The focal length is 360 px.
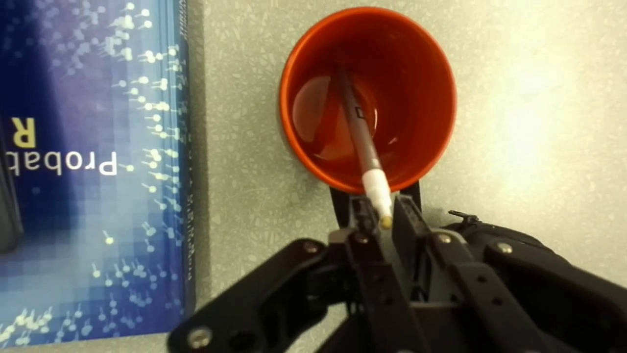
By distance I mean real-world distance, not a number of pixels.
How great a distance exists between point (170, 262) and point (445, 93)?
177mm

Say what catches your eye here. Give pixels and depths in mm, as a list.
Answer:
- pen (360,132): 187 mm

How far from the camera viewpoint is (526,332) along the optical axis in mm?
76

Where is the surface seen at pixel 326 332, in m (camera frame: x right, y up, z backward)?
(0.009, -0.115, -0.267)

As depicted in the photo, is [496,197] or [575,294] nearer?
[575,294]

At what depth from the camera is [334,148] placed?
24.6 centimetres

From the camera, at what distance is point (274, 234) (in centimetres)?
25.5

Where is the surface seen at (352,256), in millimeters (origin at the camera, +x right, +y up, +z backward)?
(12, -25, -115)

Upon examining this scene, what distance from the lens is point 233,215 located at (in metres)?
0.249

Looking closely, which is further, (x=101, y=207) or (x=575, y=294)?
(x=101, y=207)

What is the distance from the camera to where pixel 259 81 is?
0.245 metres

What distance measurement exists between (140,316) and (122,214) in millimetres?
60

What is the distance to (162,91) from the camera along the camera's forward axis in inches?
7.89

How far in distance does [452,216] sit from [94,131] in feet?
0.817

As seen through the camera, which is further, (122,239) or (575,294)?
(122,239)

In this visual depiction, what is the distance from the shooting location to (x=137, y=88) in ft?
0.648

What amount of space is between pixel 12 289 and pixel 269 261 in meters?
0.171

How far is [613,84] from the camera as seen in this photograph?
299 mm
